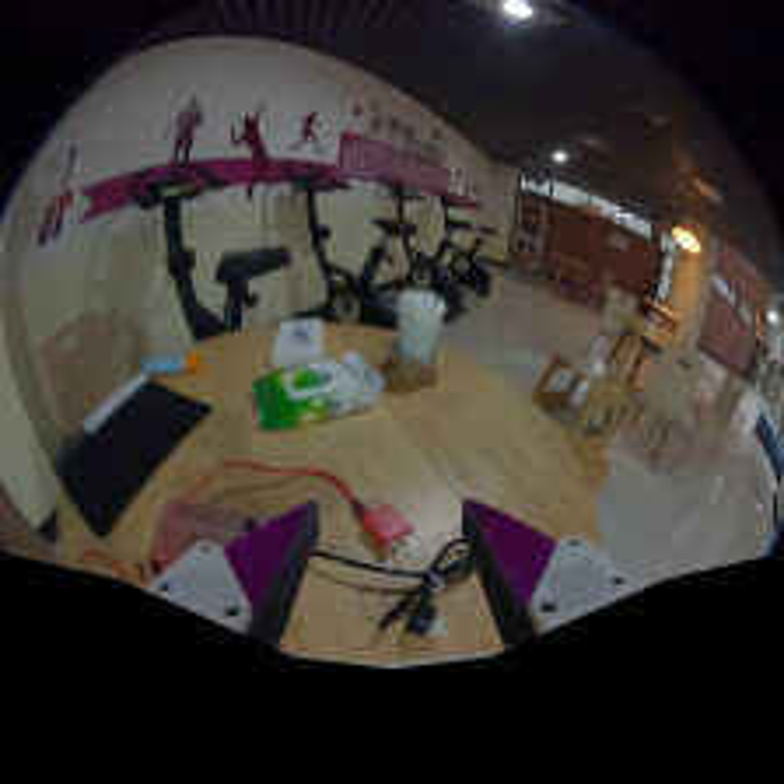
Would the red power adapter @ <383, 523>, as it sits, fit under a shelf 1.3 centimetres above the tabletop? No
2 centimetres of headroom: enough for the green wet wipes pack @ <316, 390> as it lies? No
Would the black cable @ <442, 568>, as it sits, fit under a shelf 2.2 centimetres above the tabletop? No
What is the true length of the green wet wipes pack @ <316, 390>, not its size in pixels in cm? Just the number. 20.1
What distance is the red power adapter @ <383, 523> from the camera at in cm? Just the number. 31.0
